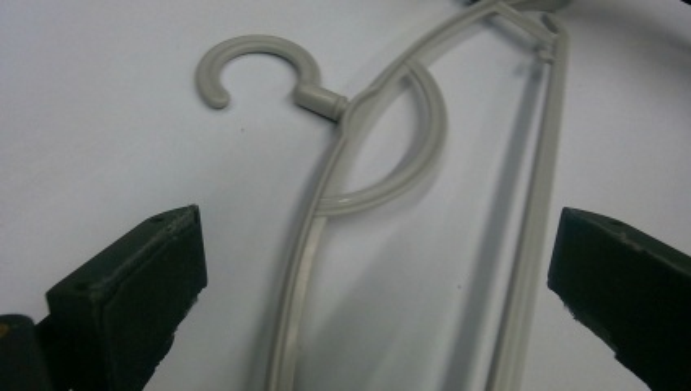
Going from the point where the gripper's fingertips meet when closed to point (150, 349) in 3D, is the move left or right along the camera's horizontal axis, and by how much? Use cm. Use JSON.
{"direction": "left", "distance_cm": 4.8}

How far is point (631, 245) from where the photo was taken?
0.228 feet

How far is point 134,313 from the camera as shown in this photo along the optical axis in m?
0.064

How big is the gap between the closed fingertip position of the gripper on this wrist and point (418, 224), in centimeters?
6.5

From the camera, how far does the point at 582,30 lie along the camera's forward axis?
0.288 meters

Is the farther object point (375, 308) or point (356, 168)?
point (356, 168)

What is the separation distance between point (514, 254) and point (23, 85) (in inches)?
10.01

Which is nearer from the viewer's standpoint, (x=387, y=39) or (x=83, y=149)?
(x=83, y=149)

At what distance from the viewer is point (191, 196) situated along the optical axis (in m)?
0.158

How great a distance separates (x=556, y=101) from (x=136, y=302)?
264mm

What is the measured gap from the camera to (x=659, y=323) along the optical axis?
0.214ft

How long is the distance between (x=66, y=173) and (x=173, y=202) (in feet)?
0.158

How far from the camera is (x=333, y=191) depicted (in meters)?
0.173

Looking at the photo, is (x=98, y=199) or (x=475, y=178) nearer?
(x=98, y=199)

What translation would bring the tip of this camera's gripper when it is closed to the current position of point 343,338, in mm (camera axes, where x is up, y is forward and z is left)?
(-49, 27, 11)

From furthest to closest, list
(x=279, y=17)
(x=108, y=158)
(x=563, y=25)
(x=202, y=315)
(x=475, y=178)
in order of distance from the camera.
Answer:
(x=563, y=25) → (x=279, y=17) → (x=475, y=178) → (x=108, y=158) → (x=202, y=315)

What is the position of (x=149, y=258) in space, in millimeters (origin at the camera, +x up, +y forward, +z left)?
(-12, 68, 38)

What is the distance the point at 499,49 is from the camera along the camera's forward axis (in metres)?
0.256

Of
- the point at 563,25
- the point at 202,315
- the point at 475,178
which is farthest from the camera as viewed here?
the point at 563,25

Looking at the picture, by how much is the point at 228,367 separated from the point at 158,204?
0.075 meters

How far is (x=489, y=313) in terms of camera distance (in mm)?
157

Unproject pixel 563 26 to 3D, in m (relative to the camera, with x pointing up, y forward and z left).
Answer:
(0.136, 0.282, -0.175)

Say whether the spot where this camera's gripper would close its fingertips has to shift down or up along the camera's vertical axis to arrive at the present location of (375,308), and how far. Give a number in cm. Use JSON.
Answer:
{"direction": "down", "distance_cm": 4.0}

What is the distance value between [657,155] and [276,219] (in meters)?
0.247

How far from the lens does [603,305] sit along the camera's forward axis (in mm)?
75

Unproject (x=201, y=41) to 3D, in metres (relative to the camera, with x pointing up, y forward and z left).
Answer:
(0.091, 0.207, 0.085)

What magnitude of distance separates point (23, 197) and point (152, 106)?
0.219 ft
